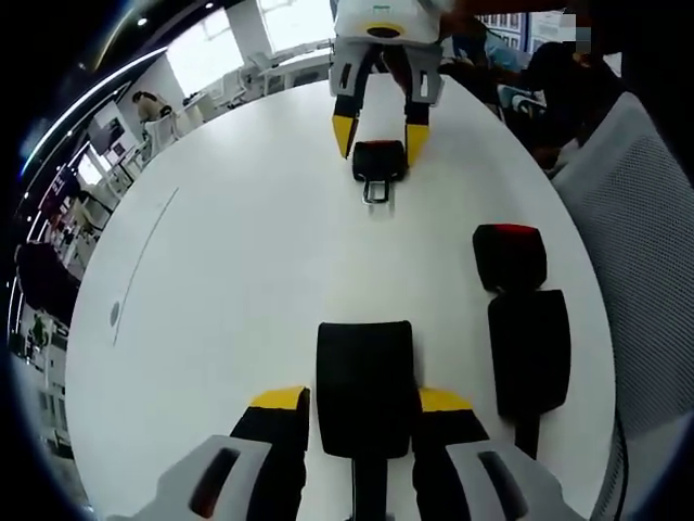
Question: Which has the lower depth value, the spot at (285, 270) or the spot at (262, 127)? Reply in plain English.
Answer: The spot at (285, 270).

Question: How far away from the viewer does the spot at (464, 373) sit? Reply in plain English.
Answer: It's 12.5 cm away.

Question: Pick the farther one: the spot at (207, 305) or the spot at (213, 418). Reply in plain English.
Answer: The spot at (207, 305), by depth.

